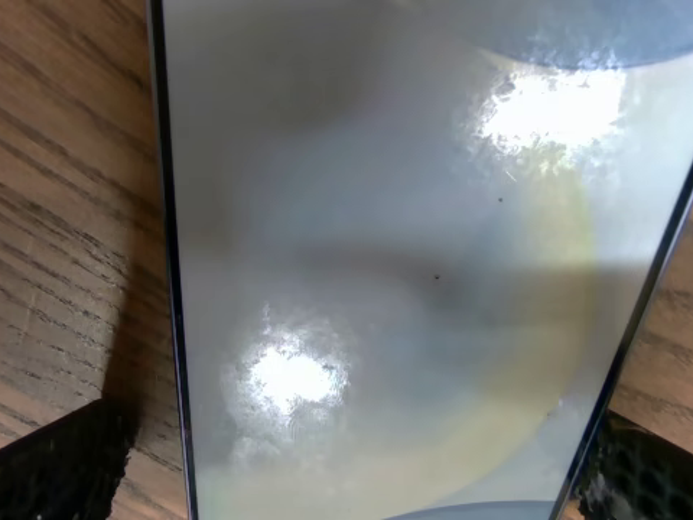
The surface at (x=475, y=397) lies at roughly 0.092 m from the camera.
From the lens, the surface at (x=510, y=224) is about 0.077 m away.
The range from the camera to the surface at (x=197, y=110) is 0.071 m.
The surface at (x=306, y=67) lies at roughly 0.068 m from the camera.
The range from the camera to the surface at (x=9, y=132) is 0.073 m.
